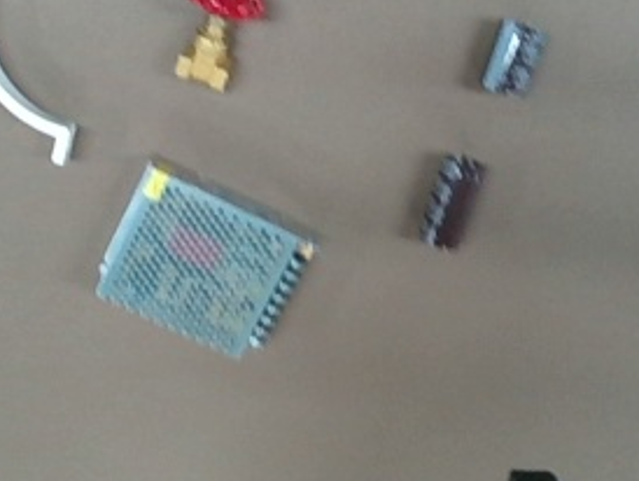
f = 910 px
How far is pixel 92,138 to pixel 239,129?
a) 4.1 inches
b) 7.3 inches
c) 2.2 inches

a

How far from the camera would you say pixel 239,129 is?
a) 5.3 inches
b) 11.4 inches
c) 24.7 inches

c

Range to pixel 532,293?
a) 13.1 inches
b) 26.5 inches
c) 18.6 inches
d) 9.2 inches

b

